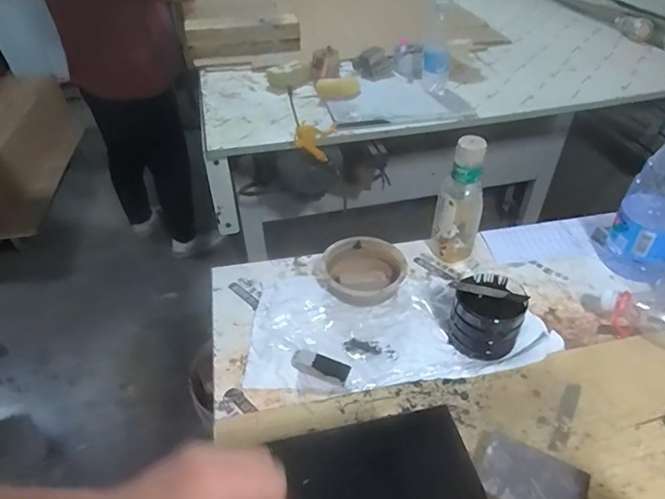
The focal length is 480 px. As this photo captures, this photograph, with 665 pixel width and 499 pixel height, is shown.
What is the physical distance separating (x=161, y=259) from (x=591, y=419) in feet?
6.614

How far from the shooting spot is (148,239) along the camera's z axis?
7.512 feet

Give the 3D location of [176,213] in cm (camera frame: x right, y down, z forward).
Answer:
(-72.5, -16.9, 221.2)

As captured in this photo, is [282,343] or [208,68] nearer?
[282,343]

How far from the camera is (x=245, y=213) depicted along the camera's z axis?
1732 millimetres

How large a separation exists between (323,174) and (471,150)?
23.26 inches

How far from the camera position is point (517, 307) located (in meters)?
0.600

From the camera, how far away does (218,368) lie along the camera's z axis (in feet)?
2.086

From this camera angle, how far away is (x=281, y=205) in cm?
169.4

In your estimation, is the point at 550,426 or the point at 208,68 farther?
the point at 208,68

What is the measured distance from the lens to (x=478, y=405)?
0.576m

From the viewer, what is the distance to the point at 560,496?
0.470 m

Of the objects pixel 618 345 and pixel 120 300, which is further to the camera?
pixel 120 300

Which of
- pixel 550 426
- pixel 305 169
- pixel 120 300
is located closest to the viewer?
pixel 550 426

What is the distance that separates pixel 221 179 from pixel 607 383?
0.885m

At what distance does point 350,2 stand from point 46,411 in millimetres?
1853

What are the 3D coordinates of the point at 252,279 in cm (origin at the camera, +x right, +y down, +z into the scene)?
(-12.9, 4.8, 76.8)

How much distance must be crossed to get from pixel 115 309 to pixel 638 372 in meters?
2.354

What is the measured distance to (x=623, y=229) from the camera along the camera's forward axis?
0.737 metres

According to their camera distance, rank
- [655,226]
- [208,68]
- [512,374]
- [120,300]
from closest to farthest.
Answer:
[512,374] < [655,226] < [208,68] < [120,300]

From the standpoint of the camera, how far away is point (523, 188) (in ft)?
6.780

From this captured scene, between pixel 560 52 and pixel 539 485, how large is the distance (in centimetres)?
144.3

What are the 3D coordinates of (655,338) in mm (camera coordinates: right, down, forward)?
(439, 121, 647)
